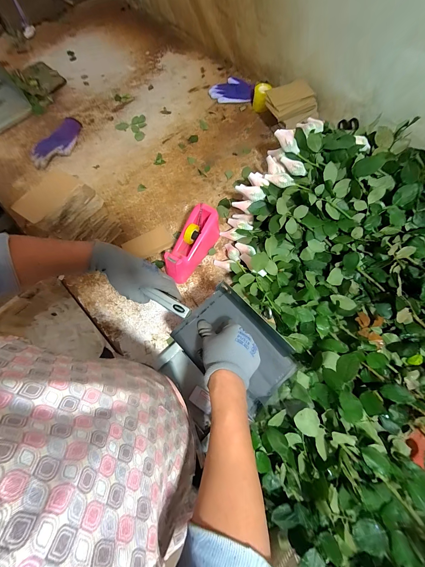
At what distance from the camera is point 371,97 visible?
678mm

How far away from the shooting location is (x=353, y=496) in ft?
1.263

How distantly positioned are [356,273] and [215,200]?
45.3cm

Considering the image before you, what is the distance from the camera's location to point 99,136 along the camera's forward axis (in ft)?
2.595

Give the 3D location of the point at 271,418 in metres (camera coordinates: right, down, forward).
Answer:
(0.100, 0.231, 0.388)

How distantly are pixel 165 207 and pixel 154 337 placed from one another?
397 mm

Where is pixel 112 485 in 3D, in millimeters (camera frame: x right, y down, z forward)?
(-85, 172, 192)

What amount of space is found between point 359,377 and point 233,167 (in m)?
0.710

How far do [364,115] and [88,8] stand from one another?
4.018ft

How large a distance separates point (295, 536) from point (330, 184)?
0.720 m

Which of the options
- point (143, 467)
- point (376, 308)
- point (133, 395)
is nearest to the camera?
point (143, 467)

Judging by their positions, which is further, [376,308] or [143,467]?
[376,308]

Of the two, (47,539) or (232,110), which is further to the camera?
(232,110)

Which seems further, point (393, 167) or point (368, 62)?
point (368, 62)

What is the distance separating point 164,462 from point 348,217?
619 mm

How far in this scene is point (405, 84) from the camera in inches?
24.13

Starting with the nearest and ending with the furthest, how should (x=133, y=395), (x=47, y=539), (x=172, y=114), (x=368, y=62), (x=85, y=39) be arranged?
(x=47, y=539) → (x=133, y=395) → (x=368, y=62) → (x=172, y=114) → (x=85, y=39)

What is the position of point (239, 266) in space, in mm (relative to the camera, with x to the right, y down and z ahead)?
(72, -46, 619)

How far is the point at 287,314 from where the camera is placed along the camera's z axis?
0.544 metres

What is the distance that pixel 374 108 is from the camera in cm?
68.7

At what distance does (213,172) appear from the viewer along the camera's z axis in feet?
2.479

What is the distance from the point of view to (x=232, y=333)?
37.4cm

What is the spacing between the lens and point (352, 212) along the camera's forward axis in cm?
57.1
